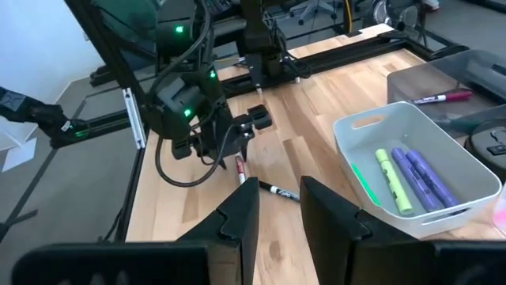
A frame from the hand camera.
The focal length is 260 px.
Please report the left/right offset of the white bin @ <436, 224> from the gripper.
Answer:
21.1 cm to the right
How much more must the gripper move forward for its fingers to be level with the white bin @ <436, 224>?
Answer:
Around 16.1 cm
vertical offset of the white bin @ <436, 224> from the tool axis in the gripper frame?
Answer:
14.8 cm down
